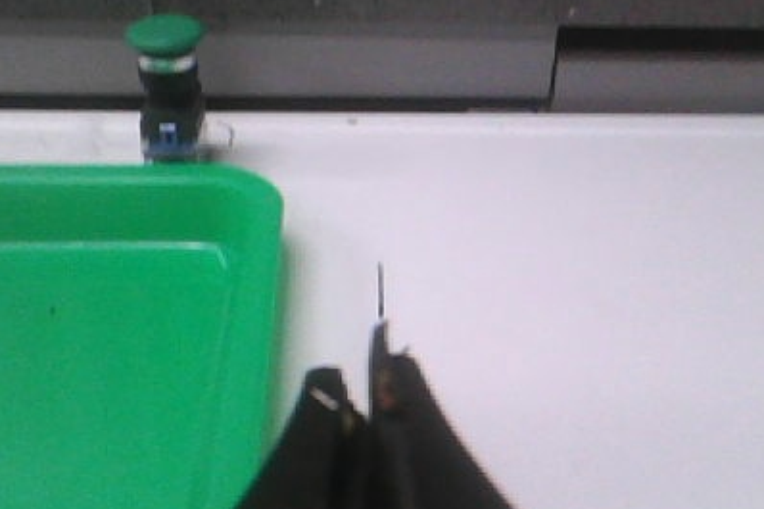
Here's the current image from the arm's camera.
Is the green button positioned to the left or right of the gripper in this frame?
Left
To center the gripper on the green tray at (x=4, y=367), go left or right?
Left
Distance the end effector must still advance to draw even with the green tray?
21.4 centimeters
Compute the depth of the green button in camera coordinates.
45.7 centimeters
